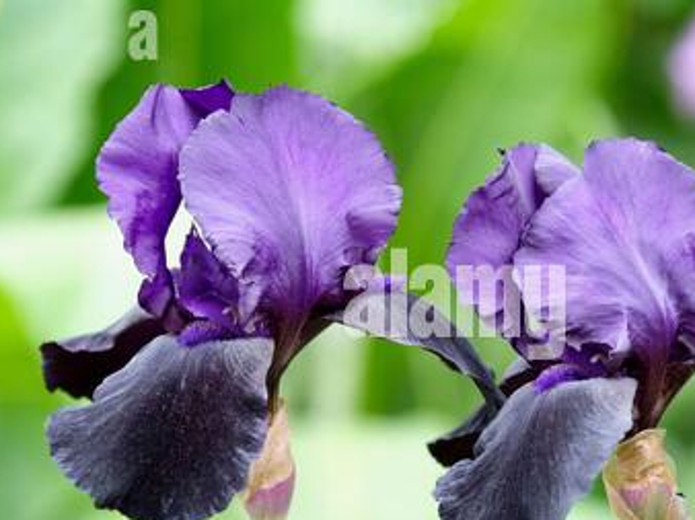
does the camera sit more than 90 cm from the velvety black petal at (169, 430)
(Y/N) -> N.
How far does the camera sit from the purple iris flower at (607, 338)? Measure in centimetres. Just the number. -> 57.2
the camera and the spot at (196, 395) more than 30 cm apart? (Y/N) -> Y.
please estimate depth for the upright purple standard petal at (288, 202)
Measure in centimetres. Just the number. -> 58.9
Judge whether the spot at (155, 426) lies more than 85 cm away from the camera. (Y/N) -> N.
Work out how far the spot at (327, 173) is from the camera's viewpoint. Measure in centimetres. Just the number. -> 58.6
